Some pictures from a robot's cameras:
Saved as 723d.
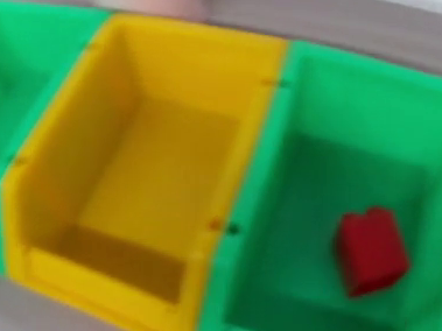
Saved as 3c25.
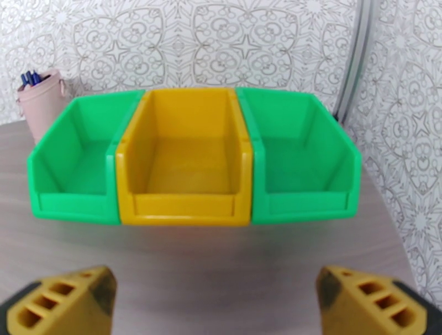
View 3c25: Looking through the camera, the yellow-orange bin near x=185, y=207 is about 19.9 cm away.
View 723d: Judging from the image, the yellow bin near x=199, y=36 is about 18.2 cm long.
